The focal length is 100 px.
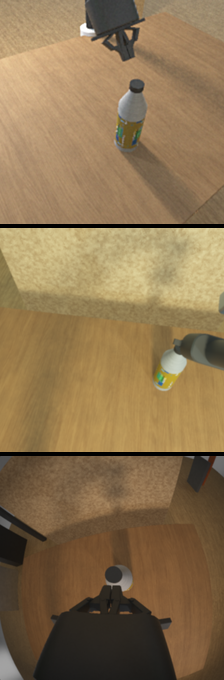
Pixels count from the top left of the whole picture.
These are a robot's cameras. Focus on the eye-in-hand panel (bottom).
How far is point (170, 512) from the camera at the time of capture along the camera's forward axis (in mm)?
1106

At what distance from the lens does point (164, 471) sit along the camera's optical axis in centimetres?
30.4

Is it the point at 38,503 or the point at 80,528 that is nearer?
the point at 38,503

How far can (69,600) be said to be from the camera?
405 millimetres

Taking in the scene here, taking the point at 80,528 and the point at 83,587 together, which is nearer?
the point at 83,587

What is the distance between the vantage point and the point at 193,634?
257 millimetres

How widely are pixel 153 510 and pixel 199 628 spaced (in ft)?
2.580

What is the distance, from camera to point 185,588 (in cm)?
31.1

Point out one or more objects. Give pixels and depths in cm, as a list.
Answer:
- bottle [116, 575]: 17.6 cm

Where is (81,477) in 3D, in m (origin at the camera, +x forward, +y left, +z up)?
(0.360, 0.165, 0.457)

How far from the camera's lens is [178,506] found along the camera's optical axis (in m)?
1.099

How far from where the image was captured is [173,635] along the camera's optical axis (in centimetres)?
28.2

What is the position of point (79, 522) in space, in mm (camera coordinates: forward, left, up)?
(727, 262, 362)

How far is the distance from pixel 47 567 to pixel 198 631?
781 mm

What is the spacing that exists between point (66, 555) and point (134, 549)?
0.313 m

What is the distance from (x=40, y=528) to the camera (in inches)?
26.91

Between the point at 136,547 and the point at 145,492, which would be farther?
the point at 145,492

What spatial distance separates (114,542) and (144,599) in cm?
25.6
